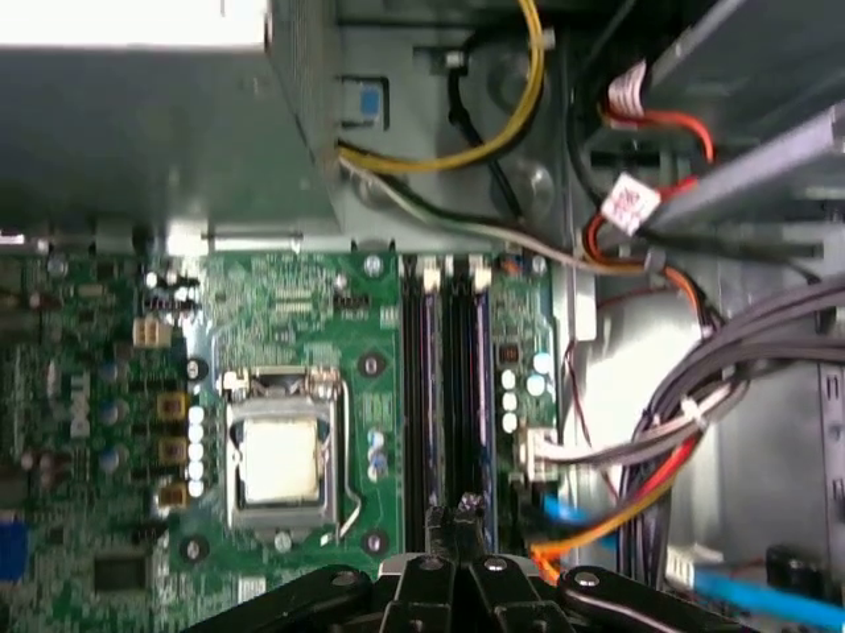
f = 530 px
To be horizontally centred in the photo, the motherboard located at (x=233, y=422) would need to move right.
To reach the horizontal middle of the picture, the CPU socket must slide right.
